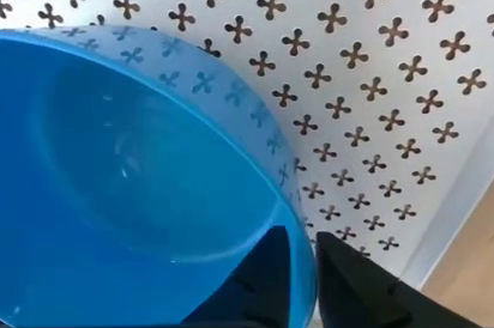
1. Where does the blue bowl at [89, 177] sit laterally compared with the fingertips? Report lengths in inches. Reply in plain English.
Seen from the wrist camera, the blue bowl at [89, 177] is offset from the fingertips by 3.2 in left.
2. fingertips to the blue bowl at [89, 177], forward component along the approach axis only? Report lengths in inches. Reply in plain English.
Only counting the approach direction, the blue bowl at [89, 177] is forward of the fingertip plane by 1.8 in.
